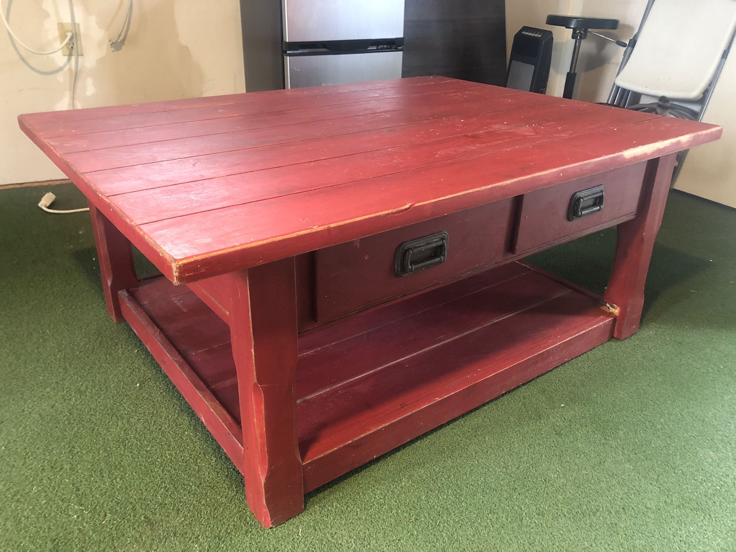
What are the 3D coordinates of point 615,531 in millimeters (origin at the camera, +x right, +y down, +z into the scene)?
(433, 447, 992)

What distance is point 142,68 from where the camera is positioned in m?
2.54

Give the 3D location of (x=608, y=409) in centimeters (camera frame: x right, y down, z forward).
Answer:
(55, 30, 129)

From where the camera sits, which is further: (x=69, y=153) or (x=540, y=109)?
(x=540, y=109)

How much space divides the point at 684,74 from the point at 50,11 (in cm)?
264

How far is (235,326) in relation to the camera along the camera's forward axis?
0.85 m

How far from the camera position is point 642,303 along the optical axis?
5.05 ft

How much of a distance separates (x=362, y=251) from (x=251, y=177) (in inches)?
8.7

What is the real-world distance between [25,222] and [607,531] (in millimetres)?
2171

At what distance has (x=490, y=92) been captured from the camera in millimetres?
1656

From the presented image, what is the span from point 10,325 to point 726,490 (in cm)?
172

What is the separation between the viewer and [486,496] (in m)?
1.05

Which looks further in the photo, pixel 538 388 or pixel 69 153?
pixel 538 388

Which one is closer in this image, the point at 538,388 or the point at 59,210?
the point at 538,388

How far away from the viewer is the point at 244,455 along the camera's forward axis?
3.21 feet

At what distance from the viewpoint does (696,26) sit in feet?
7.88

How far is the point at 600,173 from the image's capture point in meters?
1.20

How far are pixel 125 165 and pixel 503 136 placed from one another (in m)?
0.74

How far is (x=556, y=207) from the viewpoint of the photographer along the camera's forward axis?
3.84 ft

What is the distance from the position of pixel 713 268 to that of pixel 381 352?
1365 millimetres

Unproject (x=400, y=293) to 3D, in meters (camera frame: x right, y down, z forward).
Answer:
(0.06, 0.03, 0.99)

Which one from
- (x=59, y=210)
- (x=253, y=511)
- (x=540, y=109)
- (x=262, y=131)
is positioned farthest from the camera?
(x=59, y=210)

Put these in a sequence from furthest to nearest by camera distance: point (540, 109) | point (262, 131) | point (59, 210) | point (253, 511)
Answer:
point (59, 210) > point (540, 109) > point (262, 131) > point (253, 511)
